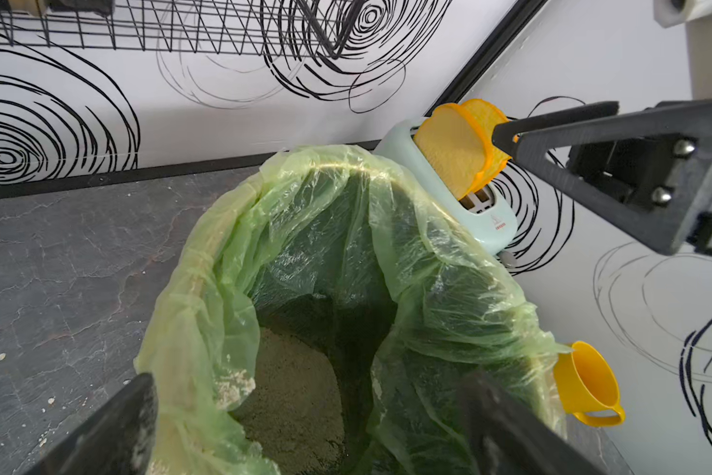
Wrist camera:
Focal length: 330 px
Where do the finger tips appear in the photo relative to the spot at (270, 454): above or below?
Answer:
In the photo, the finger tips are above the spot at (270, 454).
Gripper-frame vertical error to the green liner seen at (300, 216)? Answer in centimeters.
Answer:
It's 3 centimeters down in the gripper's frame.
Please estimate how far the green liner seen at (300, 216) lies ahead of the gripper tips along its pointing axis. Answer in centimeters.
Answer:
14 centimeters from the fingertips.
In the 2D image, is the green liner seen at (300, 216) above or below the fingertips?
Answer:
In the 2D image, the green liner seen at (300, 216) is above the fingertips.
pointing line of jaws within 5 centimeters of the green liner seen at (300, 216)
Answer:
Yes.
